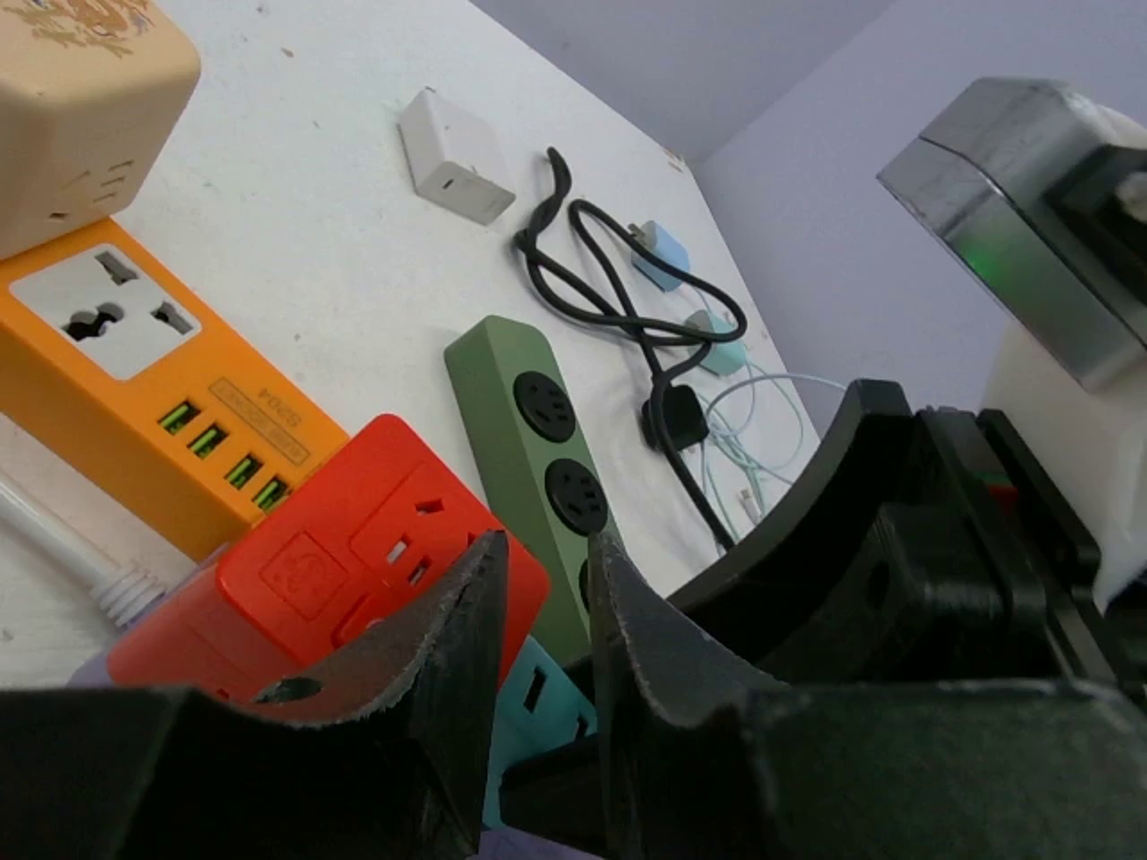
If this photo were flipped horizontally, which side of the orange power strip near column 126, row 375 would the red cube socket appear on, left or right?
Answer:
left
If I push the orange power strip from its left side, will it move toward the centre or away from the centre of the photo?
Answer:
toward the centre
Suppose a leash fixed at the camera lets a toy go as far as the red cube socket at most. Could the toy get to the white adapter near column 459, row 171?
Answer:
no
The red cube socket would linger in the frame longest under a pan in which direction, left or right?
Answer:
left
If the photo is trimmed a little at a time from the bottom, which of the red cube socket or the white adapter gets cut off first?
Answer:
the red cube socket
